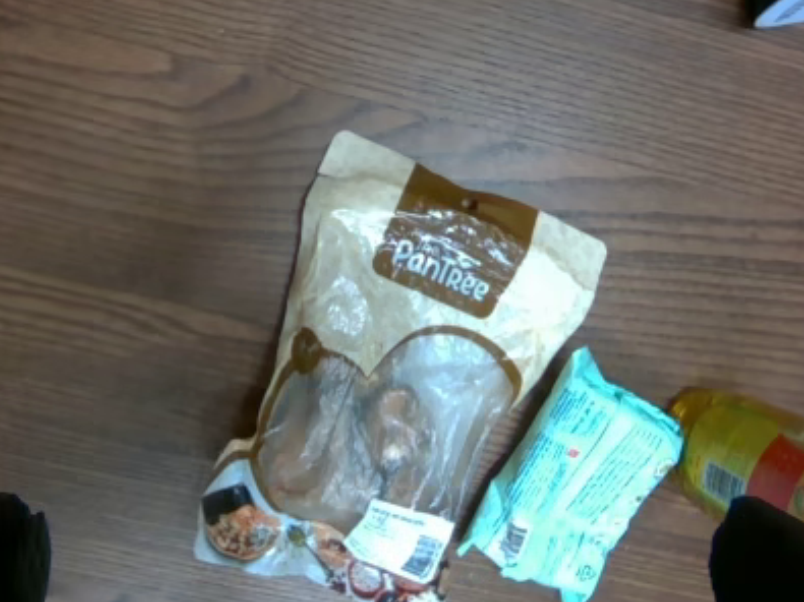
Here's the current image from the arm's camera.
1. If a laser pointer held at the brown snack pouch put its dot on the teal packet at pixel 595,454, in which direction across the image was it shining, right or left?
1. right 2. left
1
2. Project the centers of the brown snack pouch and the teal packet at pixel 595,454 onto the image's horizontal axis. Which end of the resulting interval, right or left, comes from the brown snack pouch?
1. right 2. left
2
